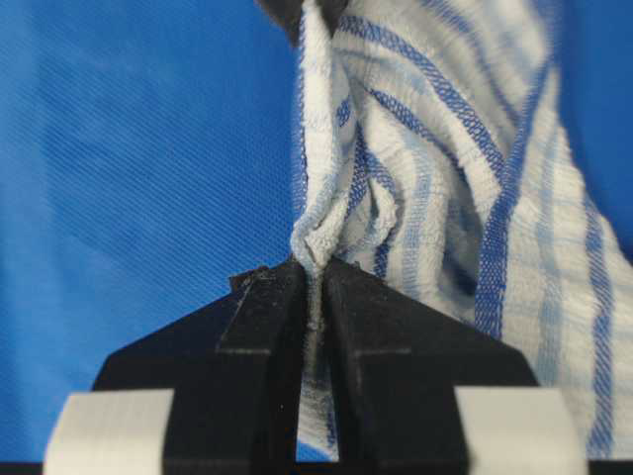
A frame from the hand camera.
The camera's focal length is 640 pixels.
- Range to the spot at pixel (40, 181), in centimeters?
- It's 20.0 centimeters away.
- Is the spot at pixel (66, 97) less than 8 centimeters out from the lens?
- no
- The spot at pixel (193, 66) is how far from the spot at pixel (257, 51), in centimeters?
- Around 2.0 centimeters, point to point.
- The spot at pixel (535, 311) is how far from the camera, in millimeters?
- Around 176 millimeters.
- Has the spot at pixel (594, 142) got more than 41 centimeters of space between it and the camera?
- no
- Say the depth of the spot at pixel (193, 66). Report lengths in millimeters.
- It's roughly 198 millimeters from the lens.
